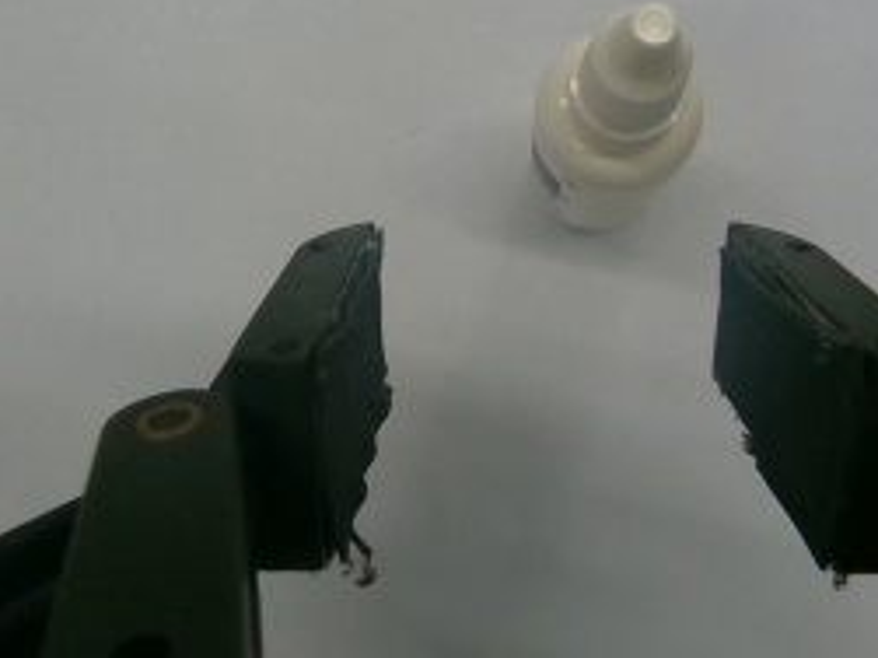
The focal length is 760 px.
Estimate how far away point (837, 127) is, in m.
0.188
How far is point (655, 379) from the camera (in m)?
0.181
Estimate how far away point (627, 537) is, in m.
0.176
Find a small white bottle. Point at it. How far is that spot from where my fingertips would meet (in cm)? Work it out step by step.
Where the fingertips would meet: pixel (545, 281), depth: about 11.2 cm
Small white bottle: pixel (617, 120), depth: about 12.3 cm
Forward = object depth - fingertip depth = 12.3 - 11.2 = 1.1 cm
Right of the fingertips: about 1.2 cm
Down from the fingertips: about -2.5 cm
Total distance = sqrt(forward^2 + right^2 + down^2) = sqrt(1.1^2 + 1.2^2 + (-2.5)^2) = 3.0 cm
